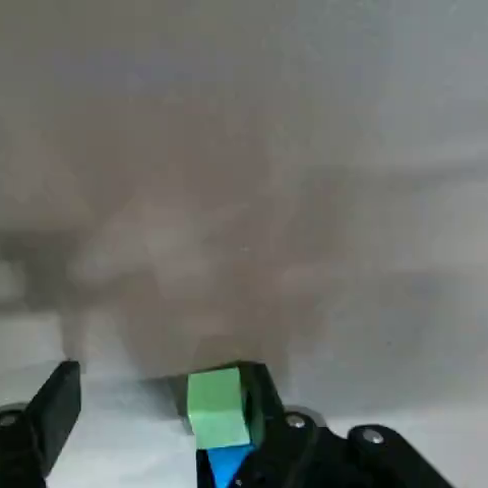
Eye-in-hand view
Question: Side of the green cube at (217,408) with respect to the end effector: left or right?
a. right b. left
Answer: a

